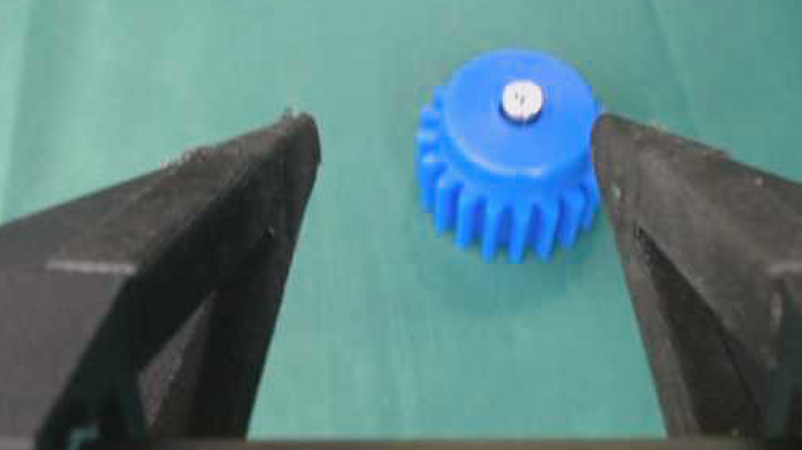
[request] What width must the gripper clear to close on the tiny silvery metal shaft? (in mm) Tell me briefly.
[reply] Approximately 13mm.
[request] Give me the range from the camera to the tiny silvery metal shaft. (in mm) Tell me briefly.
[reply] I'd estimate 322mm.
